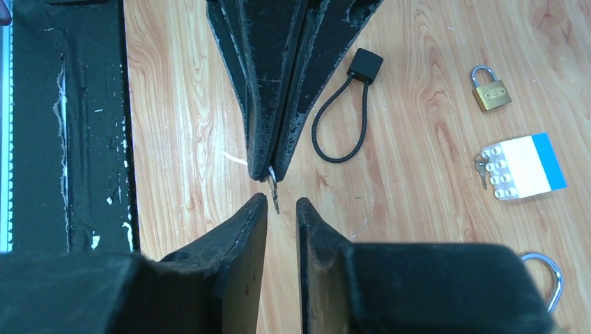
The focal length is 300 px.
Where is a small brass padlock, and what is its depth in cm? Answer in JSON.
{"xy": [491, 94], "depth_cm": 36.1}
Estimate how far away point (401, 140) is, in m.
0.354
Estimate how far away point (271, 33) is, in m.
0.082
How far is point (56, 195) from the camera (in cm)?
31.6
